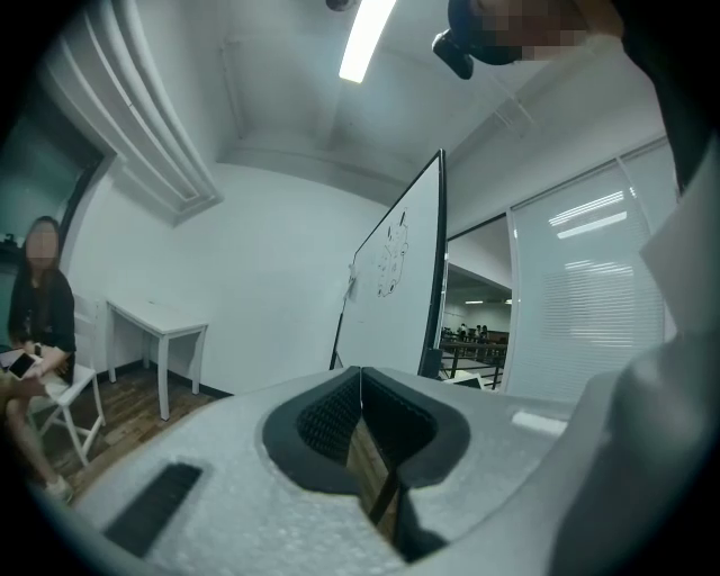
**How far is pixel [331, 196] from pixel [281, 160] (metres)? Round it.**
0.9 meters

**What distance separates pixel [331, 196] from the camera (metres)? Round it.**
1.8 meters

**depth from camera for pixel [365, 232]
Give it in metres. Round it.**
1.9 meters

**Pixel [458, 307] is how far from the camera (metres)? Round it.**
2.4 meters

